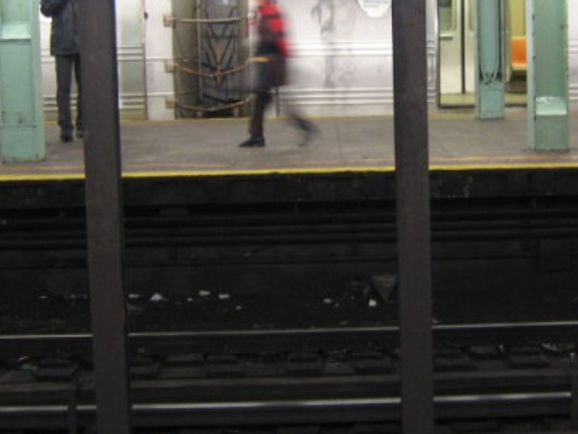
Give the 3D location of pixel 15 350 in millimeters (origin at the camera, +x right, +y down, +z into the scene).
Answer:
(-1739, 844, 6518)

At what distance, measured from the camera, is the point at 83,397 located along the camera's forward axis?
5.36 metres

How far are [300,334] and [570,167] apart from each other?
2976mm

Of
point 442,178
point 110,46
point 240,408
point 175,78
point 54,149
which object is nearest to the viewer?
point 110,46

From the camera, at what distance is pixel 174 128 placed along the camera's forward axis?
477 inches

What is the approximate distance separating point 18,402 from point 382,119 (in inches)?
327

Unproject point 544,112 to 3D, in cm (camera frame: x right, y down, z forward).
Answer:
(247, -101, 921)

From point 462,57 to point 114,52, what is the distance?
10416mm

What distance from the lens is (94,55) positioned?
3.50 metres

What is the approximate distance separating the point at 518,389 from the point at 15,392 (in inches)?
105

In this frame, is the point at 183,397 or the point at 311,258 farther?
the point at 311,258

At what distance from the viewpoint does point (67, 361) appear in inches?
241

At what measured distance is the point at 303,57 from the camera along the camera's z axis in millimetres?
12763

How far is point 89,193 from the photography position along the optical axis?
355 cm

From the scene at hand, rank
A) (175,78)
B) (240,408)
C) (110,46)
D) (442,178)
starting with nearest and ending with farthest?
(110,46)
(240,408)
(442,178)
(175,78)

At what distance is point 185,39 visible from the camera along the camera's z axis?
498 inches

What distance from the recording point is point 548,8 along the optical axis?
9596 millimetres

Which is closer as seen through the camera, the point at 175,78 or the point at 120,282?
the point at 120,282

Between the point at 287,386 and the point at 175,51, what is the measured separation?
8054 mm

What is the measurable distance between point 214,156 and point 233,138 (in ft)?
5.47

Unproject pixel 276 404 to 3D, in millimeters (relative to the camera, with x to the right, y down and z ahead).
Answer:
(-57, 911, 4889)

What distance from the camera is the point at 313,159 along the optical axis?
8770mm

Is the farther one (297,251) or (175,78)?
(175,78)
